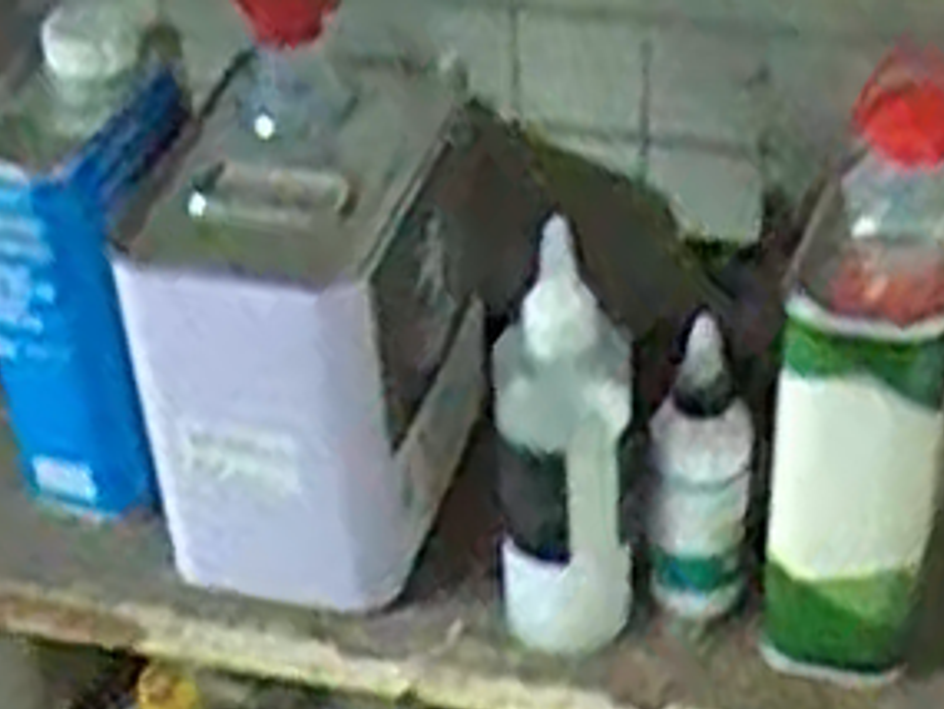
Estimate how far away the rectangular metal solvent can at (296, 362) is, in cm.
77.3
